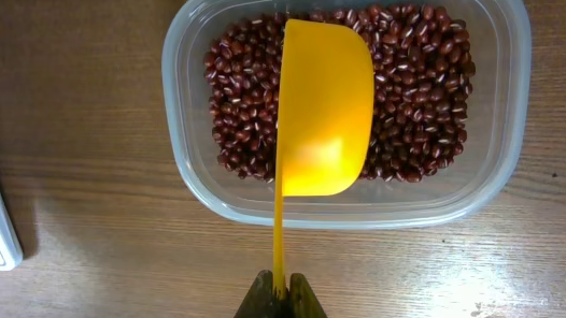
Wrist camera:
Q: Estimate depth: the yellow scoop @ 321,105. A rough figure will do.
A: about 112 millimeters
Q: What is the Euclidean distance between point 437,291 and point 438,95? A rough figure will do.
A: about 150 millimeters
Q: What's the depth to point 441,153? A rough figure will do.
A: about 183 millimeters
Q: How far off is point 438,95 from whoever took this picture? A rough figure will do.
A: about 178 millimeters
